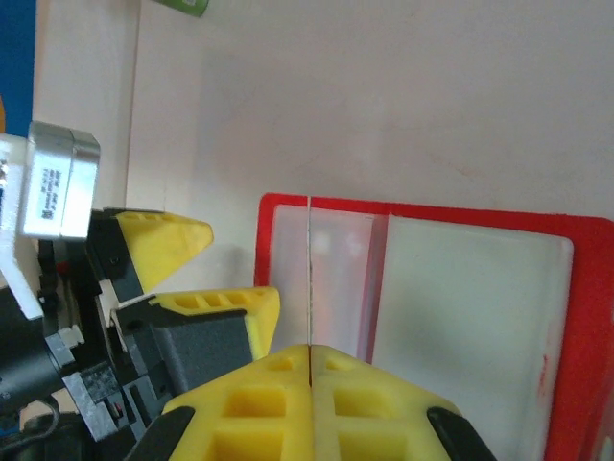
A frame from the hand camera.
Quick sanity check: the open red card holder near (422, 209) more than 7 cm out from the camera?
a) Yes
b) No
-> a)
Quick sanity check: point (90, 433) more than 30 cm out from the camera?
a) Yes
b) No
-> b)
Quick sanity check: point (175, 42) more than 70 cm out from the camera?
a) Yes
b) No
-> b)
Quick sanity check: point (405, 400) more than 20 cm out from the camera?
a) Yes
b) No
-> b)
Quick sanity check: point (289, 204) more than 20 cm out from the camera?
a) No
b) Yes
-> b)
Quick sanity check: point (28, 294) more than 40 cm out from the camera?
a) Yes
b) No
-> b)
